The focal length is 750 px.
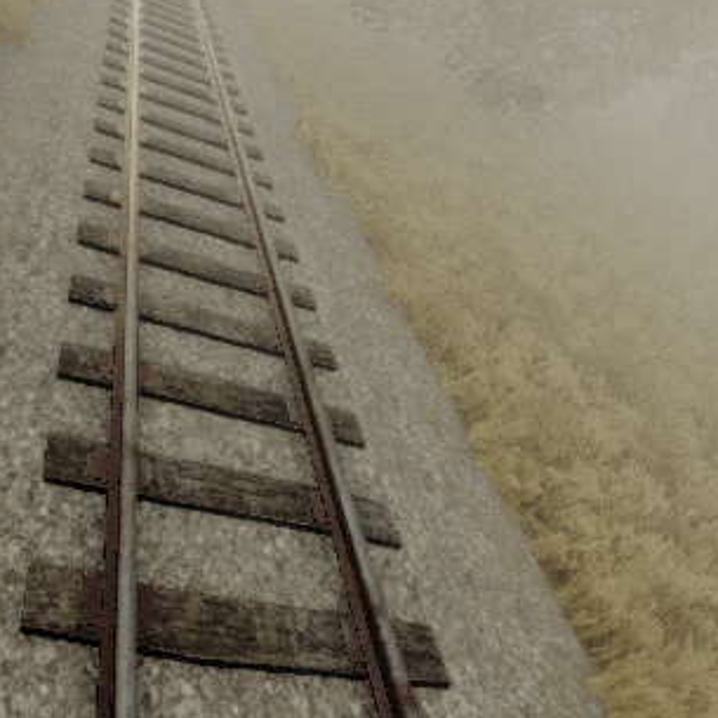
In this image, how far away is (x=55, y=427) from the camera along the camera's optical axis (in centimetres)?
477

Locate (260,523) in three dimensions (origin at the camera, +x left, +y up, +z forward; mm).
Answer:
(683, -1064, 5037)

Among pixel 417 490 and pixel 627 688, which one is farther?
pixel 417 490

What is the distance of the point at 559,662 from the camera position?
18.6 ft

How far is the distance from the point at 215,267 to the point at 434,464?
282cm

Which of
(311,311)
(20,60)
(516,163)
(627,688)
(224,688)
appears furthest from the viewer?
(516,163)

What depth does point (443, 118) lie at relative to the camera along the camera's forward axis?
68.2 feet

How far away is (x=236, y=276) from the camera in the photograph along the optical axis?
746cm

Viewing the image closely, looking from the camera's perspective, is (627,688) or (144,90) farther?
(144,90)

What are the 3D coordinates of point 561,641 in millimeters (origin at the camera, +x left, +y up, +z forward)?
(-1369, -1967, 5878)

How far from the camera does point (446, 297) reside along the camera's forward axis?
9.18 metres

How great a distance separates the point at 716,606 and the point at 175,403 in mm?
5735

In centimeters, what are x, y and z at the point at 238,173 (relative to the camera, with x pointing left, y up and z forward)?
(163, 250, 974)

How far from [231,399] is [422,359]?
10.2 feet

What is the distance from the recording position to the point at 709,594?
7.39m

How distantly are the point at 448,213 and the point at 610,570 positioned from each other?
781 cm

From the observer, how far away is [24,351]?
520cm

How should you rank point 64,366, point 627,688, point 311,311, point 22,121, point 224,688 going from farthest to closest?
1. point 22,121
2. point 311,311
3. point 627,688
4. point 64,366
5. point 224,688

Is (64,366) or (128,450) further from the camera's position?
(64,366)

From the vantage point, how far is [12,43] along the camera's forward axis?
1041cm

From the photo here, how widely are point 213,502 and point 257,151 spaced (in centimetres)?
721
